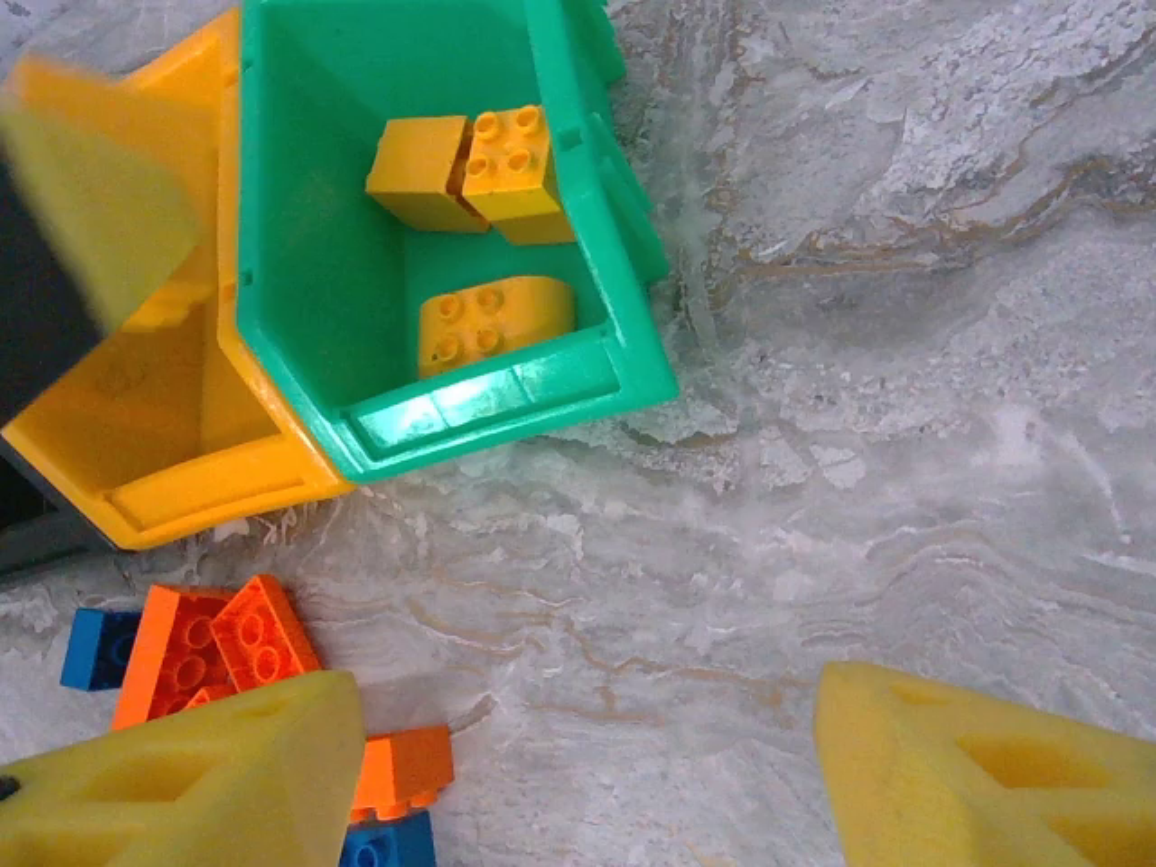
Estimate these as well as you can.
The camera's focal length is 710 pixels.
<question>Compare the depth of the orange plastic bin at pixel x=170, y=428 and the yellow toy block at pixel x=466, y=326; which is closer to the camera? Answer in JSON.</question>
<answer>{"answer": "yellow toy block"}</answer>
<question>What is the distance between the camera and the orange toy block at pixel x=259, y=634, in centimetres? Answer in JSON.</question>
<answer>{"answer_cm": 28}</answer>
